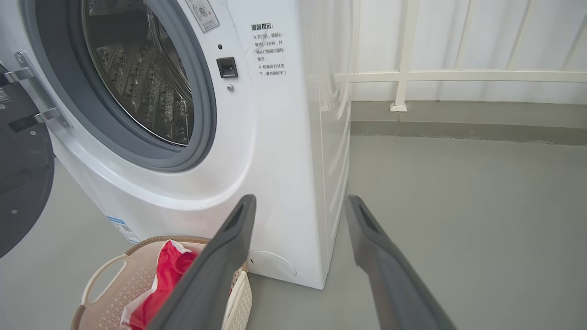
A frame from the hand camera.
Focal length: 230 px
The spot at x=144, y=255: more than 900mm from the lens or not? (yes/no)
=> No
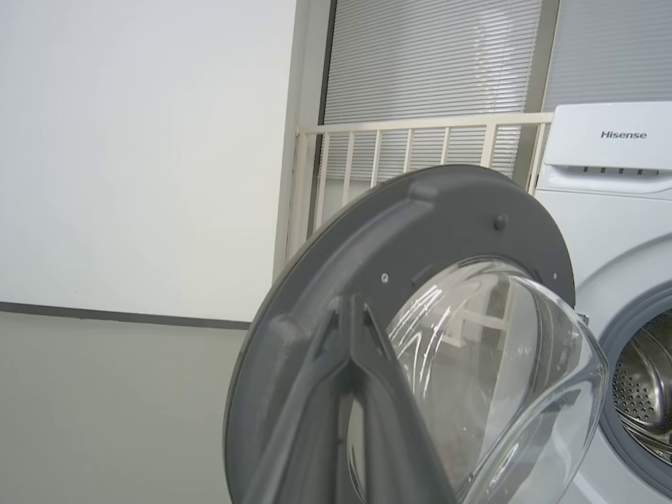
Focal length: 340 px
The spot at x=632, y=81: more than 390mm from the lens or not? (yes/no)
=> Yes
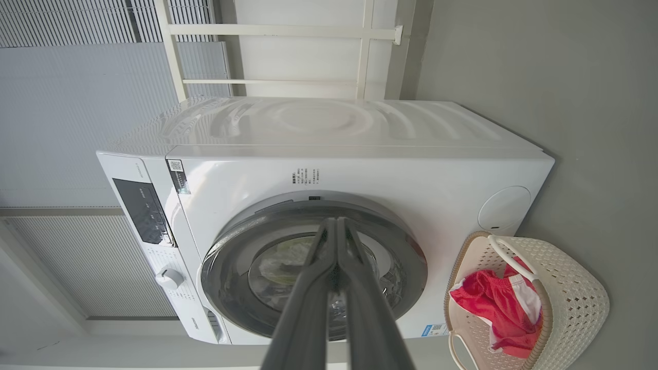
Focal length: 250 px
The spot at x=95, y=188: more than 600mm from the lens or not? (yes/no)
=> Yes
